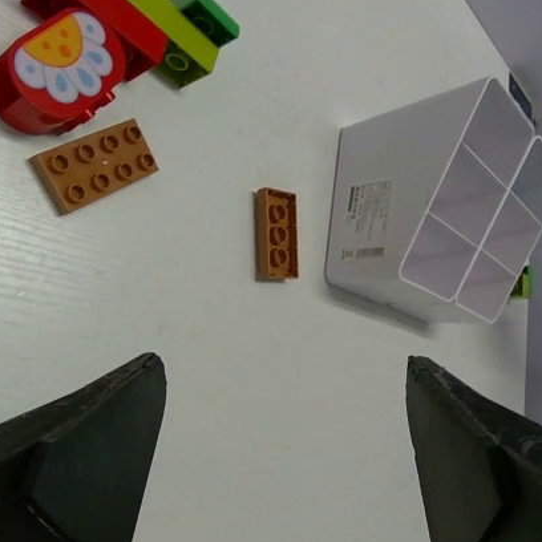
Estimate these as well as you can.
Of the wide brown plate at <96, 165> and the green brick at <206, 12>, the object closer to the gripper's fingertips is the wide brown plate.
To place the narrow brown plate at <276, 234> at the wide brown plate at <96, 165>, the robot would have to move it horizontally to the left in the image.
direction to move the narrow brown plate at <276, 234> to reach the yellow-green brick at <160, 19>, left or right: left
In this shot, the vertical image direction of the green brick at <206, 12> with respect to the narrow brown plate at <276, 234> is up.
